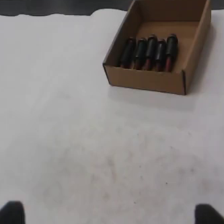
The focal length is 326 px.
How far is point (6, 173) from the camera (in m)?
0.46
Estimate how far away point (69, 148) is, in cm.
44.9
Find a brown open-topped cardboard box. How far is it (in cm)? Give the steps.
Pixel: (142, 77)
Endpoints: (115, 34), (203, 46)
Span in the image = sqrt((203 - 115)^2 + (46 - 34)^2) = 89 px
Actual span: about 13.9 cm
Distance = focal length * actual span / span in the image = 326 * 13.9 / 89 = 50.9 cm
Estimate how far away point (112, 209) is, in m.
0.37
